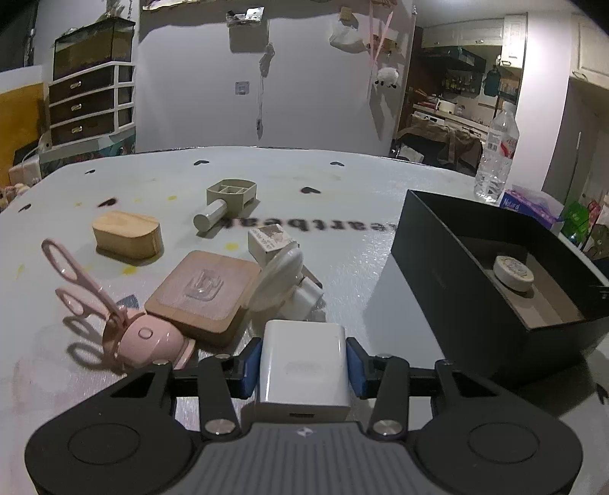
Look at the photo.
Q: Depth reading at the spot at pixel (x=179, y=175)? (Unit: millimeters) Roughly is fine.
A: 404mm.
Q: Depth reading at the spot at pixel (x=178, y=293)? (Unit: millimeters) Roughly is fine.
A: 180mm.
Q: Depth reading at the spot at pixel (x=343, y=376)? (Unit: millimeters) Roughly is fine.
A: 116mm.
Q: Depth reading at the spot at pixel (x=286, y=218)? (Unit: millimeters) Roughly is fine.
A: 311mm.
